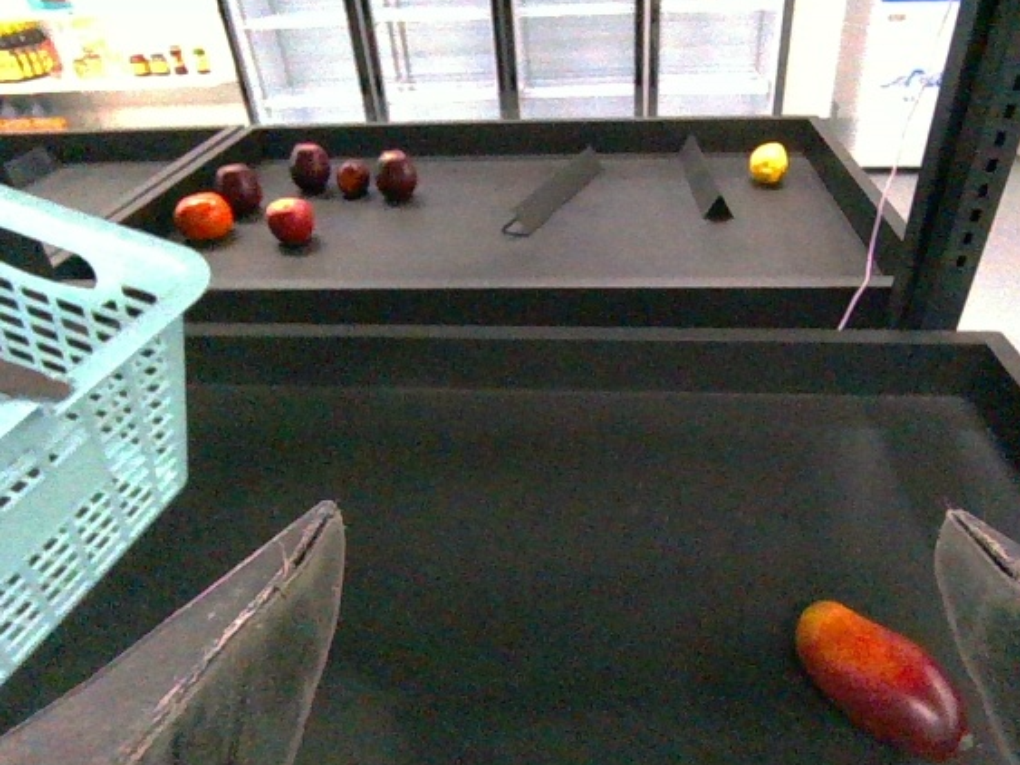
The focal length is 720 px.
(1) Edge to edge, how wide is the oblong orange-red fruit at <879, 675>?
Solution: The oblong orange-red fruit at <879, 675> has a width of 6.7 centimeters.
(2) How far does the camera sit from the oblong orange-red fruit at <879, 675>?
Solution: From the look of it, the oblong orange-red fruit at <879, 675> is 46.8 centimeters from the camera.
